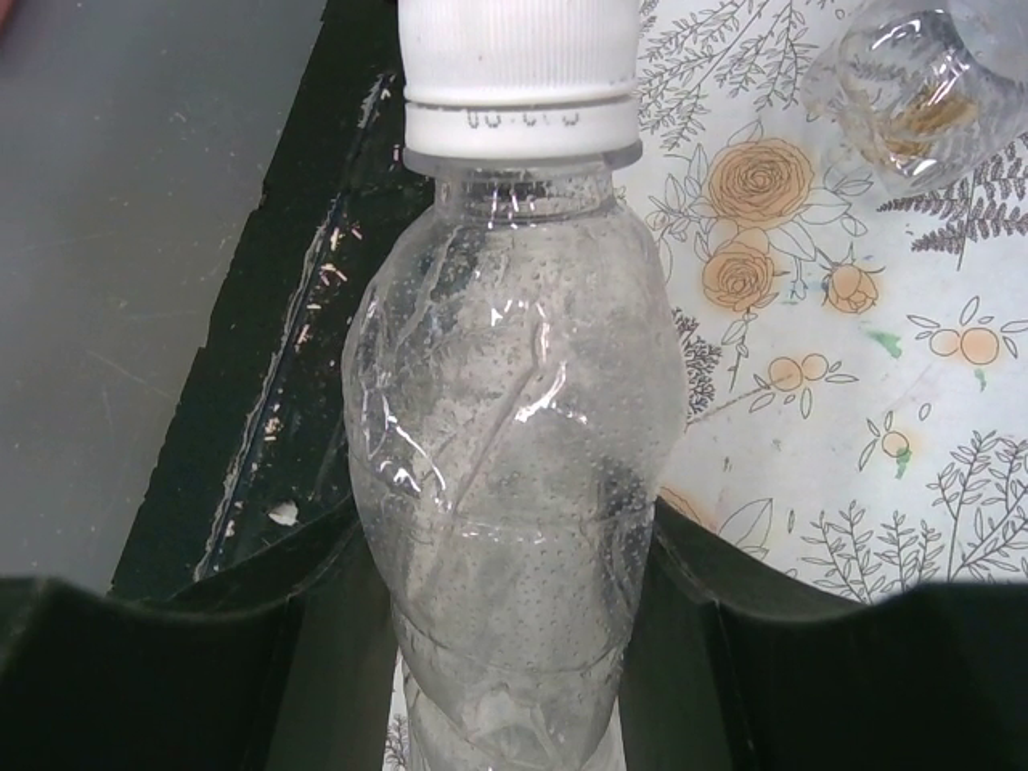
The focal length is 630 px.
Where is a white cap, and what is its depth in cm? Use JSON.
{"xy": [511, 79], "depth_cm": 7.0}
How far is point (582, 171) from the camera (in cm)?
7.5
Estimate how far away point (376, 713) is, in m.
0.10
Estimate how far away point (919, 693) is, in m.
0.04
